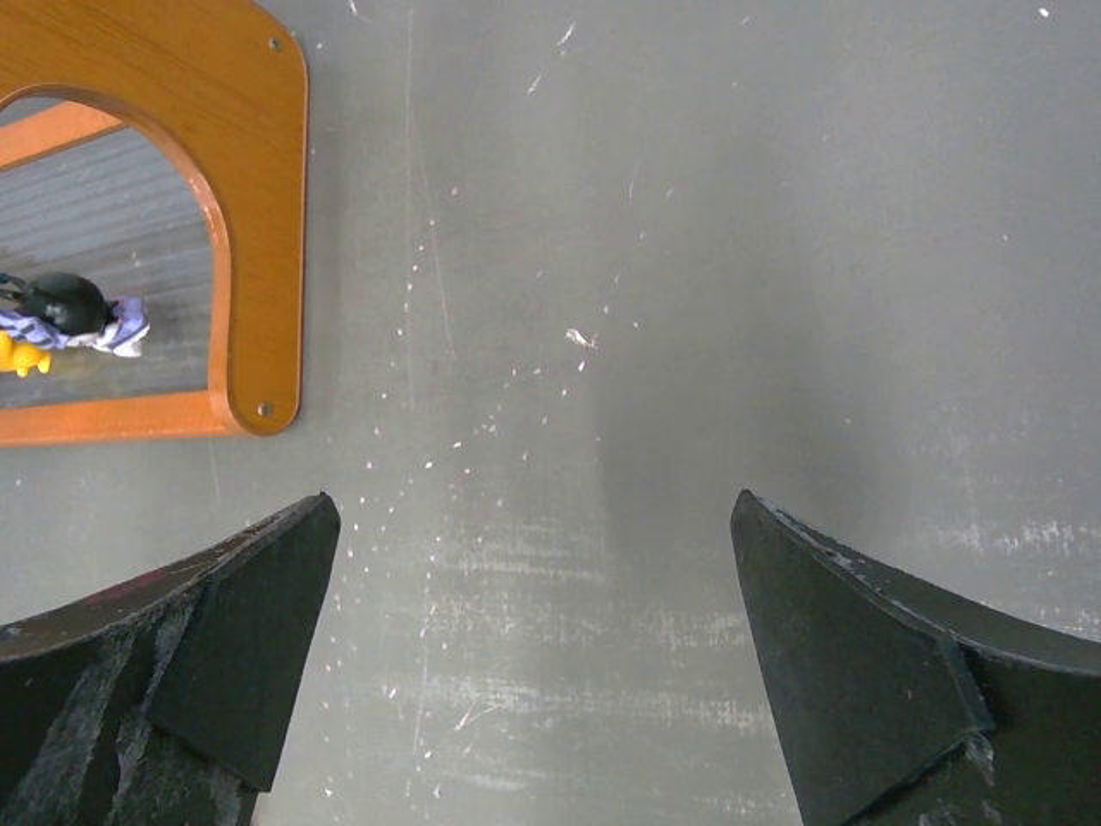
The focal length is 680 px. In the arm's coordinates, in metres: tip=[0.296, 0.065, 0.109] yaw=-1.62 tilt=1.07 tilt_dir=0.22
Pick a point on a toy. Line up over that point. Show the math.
Toy: pixel (69, 319)
Going straight down, the gripper lands at: (658, 511)
Error right in the picture ~ -0.247 m
Error up in the picture ~ 0.083 m
Picture right, in the arm's axes = (cos(yaw), sin(yaw)) = (cos(-1.62), sin(-1.62)) = (-0.049, -0.999)
Picture up, in the arm's axes = (-sin(yaw), cos(yaw)) = (0.999, -0.049)
Move = error right * picture right + error up * picture up = -0.247 * (-0.049, -0.999) + 0.083 * (0.999, -0.049) = (0.095, 0.243) m
New position = tip + move = (0.296, 0.065) + (0.095, 0.243) = (0.391, 0.308) m
Length of the move = sqrt(0.095**2 + 0.243**2) = 0.261 m
Lined up before moving (within 0.02 m)? 0.261 >= 0.02, so no
